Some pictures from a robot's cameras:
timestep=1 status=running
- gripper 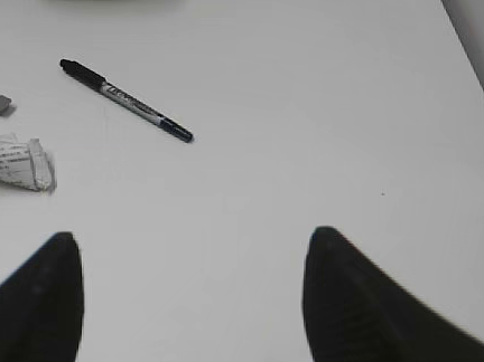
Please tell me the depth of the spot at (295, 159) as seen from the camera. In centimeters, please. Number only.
43.5
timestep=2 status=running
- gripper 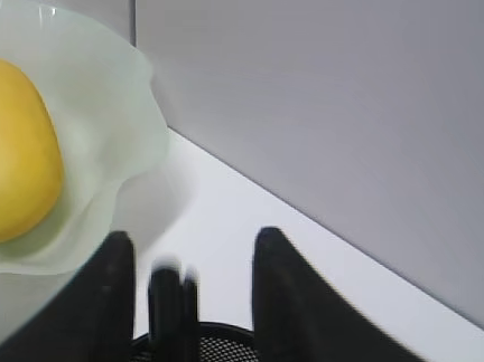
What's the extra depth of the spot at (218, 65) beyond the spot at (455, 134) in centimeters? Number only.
7.0
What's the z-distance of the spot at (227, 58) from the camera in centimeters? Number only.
33.4
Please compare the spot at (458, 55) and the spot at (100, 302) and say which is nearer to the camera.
spot at (100, 302)
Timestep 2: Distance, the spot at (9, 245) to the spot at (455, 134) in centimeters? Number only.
25.7
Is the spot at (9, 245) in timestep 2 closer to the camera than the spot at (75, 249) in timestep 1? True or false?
false
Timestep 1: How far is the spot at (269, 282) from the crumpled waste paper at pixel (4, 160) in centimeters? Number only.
20.1
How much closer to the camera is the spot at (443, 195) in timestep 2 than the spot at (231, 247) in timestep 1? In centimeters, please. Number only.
8.7
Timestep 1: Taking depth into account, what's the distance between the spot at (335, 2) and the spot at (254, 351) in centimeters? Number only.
36.2
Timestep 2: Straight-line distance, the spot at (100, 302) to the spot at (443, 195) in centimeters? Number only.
24.6
